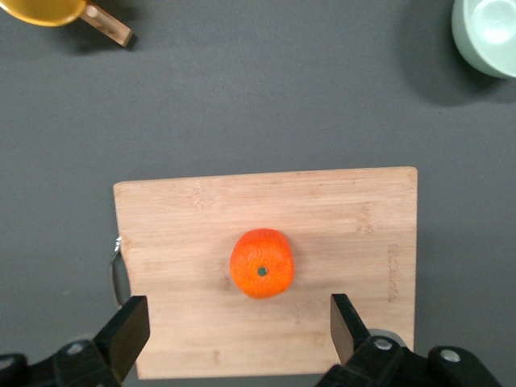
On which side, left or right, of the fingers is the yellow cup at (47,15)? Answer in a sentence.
Compared with the jaws, the yellow cup at (47,15) is off to the left.
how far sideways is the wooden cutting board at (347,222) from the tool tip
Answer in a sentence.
The sideways correction needed to align the end effector with the wooden cutting board is 10.5 cm to the right.
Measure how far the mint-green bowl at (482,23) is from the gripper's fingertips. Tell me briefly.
The mint-green bowl lies roughly 36.6 cm from the fingertips.
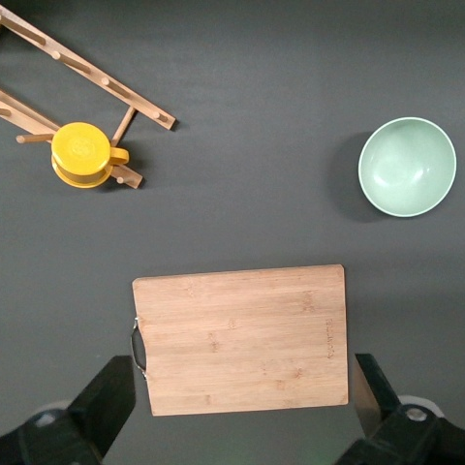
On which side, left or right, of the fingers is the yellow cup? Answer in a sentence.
Compared with the jaws, the yellow cup is off to the left.
